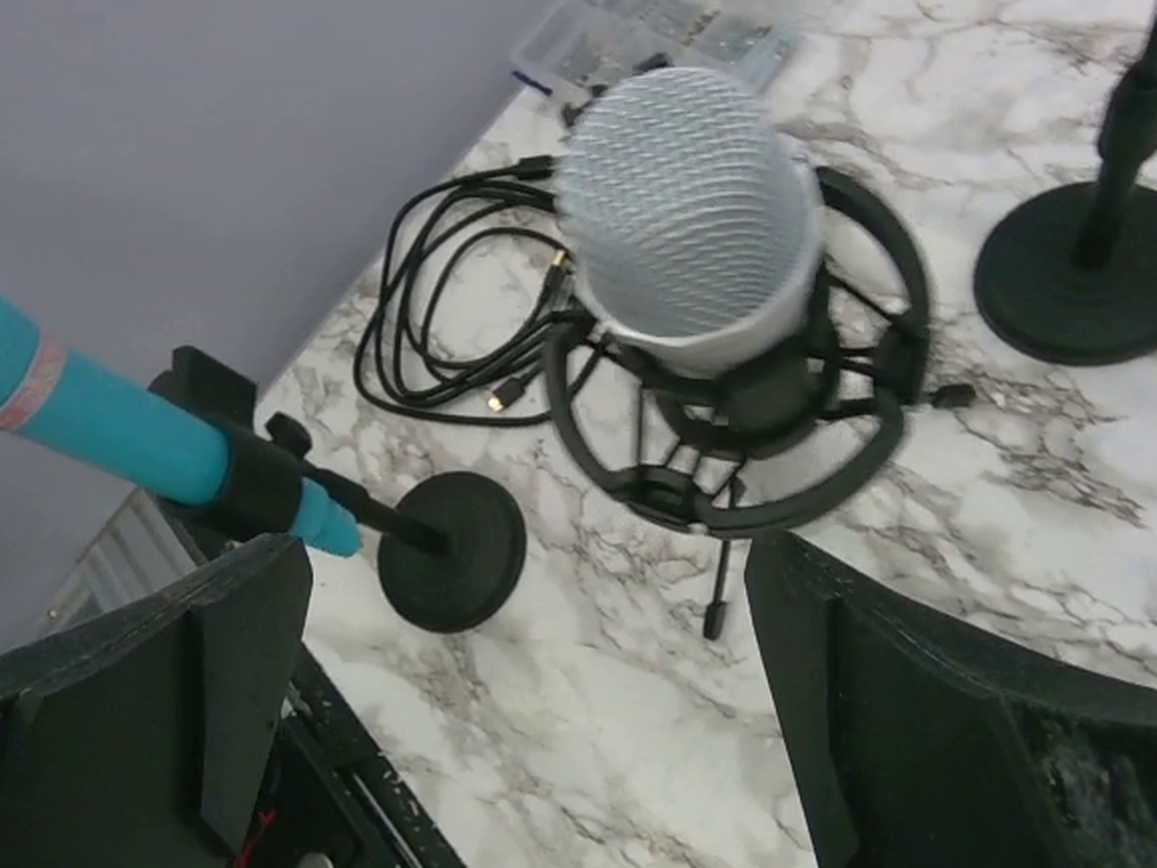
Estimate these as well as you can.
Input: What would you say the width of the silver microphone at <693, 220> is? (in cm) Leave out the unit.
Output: 5
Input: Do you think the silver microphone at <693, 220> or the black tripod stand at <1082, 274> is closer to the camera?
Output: silver microphone
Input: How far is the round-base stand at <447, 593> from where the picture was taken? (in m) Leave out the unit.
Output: 0.51
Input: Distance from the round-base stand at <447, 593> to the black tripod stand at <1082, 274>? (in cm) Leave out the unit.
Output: 41
